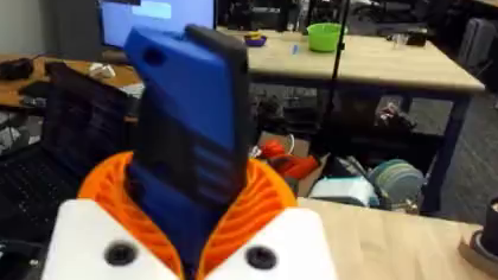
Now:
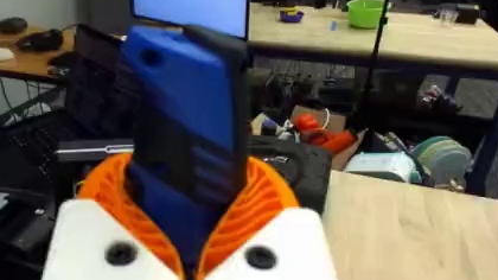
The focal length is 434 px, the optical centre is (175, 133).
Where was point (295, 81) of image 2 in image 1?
[261, 101]
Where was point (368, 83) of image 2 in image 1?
[329, 104]
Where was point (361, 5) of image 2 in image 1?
[320, 29]
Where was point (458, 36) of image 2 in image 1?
[409, 58]
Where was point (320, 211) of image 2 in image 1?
hidden
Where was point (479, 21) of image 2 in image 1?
[428, 44]
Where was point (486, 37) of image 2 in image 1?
[435, 59]
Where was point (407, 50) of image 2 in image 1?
[363, 72]
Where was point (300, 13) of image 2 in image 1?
[263, 37]
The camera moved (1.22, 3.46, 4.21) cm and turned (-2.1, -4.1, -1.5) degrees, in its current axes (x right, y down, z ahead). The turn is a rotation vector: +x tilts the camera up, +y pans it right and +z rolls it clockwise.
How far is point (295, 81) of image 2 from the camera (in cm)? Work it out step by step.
Match in image 1: (261, 101)
Lens distortion: small
Corrected for the turn = (261, 101) rotated by (2.1, 4.1, 1.5) degrees = (295, 87)
Disparity in y = 87 - 81 = 6 px, too small to triangulate
Depth ≈ 293.3 cm
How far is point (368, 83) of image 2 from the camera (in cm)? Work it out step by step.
Match in image 1: (329, 104)
Lens distortion: small
Corrected for the turn = (329, 104) rotated by (2.1, 4.1, 1.5) degrees = (366, 91)
Disparity in y = 91 - 83 = 8 px, too small to triangulate
Depth ≈ 204.2 cm
